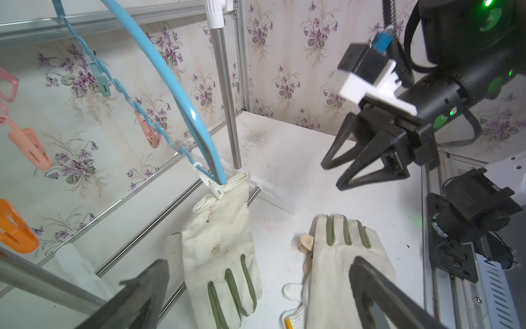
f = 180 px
Prompt: If the off-white canvas glove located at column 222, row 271 slid steadily rightward across the picture while the pink clip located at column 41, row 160 stayed put, would their side-to-side gap shrink at first?
Response: no

Prompt: After a 180-degree roll of the camera about its lens axis, is the pink clip pictured to the left or right of the off-white canvas glove?
Response: right

